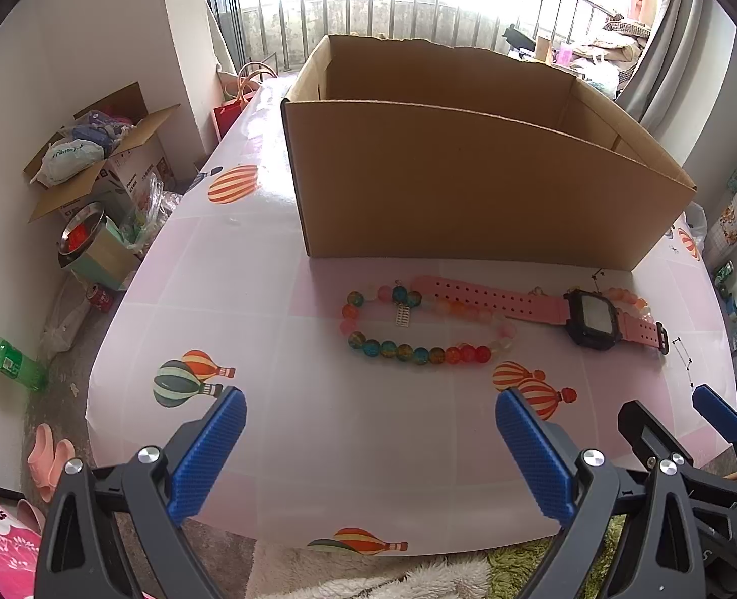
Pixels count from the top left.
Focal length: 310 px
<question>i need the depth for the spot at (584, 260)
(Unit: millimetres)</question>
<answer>224</answer>
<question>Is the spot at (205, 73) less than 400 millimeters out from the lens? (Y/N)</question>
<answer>N</answer>
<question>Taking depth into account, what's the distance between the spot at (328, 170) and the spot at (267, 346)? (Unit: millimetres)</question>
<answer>114</answer>
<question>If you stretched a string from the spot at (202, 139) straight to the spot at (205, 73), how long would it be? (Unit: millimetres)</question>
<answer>279</answer>
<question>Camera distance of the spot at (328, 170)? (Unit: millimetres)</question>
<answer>159</answer>
